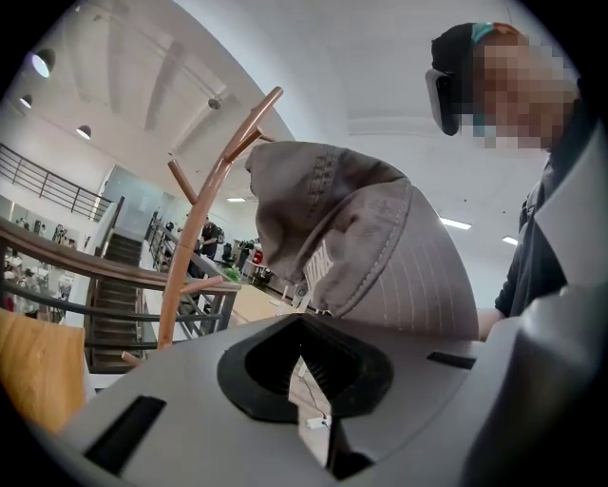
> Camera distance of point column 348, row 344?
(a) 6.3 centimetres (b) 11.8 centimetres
(a) 6.3 centimetres
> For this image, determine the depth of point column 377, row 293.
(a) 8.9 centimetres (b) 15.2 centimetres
(a) 8.9 centimetres
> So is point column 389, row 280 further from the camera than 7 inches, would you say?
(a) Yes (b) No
(b) No
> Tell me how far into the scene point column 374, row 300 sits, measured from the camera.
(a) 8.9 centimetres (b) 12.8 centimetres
(a) 8.9 centimetres
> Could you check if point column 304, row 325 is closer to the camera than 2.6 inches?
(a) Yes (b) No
(b) No
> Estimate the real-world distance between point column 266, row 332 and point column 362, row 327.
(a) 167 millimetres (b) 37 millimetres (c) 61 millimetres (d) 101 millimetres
(c) 61 millimetres
